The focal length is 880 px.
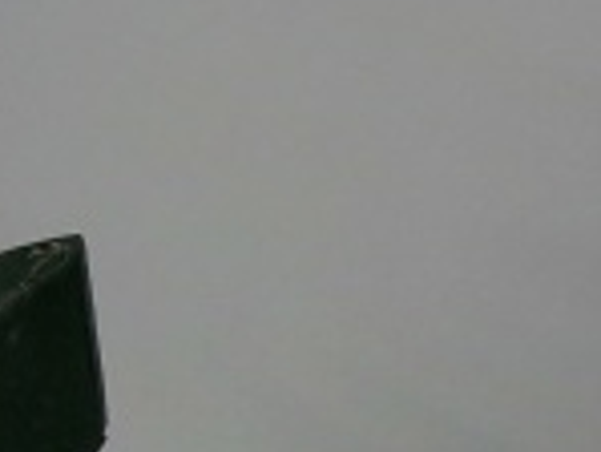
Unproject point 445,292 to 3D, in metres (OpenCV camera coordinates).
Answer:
(0.043, 0.019, 0.252)

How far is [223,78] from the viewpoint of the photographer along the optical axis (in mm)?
345

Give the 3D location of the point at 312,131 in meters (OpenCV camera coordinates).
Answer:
(0.005, -0.034, 0.314)

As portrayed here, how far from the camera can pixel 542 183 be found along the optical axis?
27.6 centimetres

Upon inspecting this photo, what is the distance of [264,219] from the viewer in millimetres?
287

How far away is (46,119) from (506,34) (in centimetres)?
17.7

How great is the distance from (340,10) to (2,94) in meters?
0.137

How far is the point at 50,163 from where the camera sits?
325mm

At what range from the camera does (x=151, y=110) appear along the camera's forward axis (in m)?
0.337

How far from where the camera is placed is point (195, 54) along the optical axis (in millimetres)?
360

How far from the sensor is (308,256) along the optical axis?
27.2 cm

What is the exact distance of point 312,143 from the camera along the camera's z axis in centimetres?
30.9

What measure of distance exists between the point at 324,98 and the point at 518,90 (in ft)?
0.233

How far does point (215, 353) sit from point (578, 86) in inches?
6.29

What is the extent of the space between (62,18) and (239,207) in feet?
0.511

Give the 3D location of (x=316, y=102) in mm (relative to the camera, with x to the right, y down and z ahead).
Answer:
(7, -45, 325)

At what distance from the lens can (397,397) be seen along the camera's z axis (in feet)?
0.757
